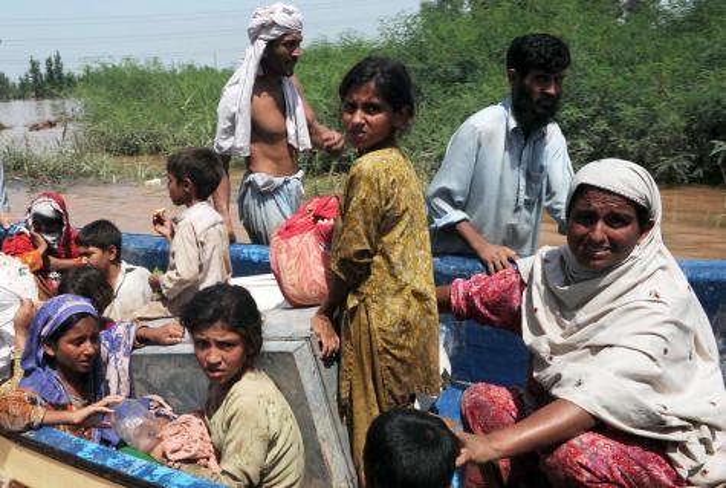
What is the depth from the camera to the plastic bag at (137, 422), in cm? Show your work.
Opposite edges: (142, 398), (142, 452)
True size parallel to the image plane ≈ 18.3 cm
Apparent size = 452 − 398 = 54 px
Focal length ≈ 820 px
Distance = focal length × true size / apparent size = 820 × 18.3 / 54 = 277.9 cm
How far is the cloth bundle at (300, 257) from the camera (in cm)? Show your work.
Opposite edges: (311, 197), (296, 307)
True size parallel to the image plane ≈ 40.0 cm
Apparent size = √((311 − 296)² + (307 − 197)²) = 111 px
Distance = focal length × true size / apparent size = 820 × 40.0 / 111 = 295.5 cm
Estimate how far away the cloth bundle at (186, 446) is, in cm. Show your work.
Opposite edges: (159, 445), (213, 445)
True size parallel to the image plane ≈ 16.3 cm
Apparent size = 213 − 159 = 54 px
Distance = focal length × true size / apparent size = 820 × 16.3 / 54 = 247.5 cm
